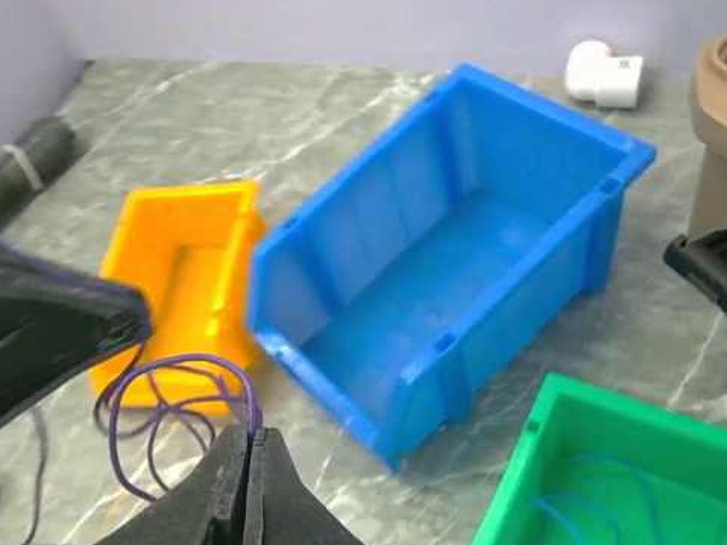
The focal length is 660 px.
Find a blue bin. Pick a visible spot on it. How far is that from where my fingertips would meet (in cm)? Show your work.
Where the fingertips would meet: at (252, 441), depth: about 14.9 cm
Blue bin: at (446, 243), depth: about 52.7 cm
Ahead = object depth - fingertip depth = 52.7 - 14.9 = 37.8 cm
Right of the fingertips: about 14.1 cm
Down from the fingertips: about -11.0 cm
Total distance = sqrt(ahead^2 + right^2 + down^2) = sqrt(37.8^2 + 14.1^2 + (-11.0)^2) = 41.8 cm
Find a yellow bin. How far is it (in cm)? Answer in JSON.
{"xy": [191, 228], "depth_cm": 58.4}
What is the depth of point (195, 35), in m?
0.734
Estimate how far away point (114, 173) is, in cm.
71.3
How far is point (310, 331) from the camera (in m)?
0.521
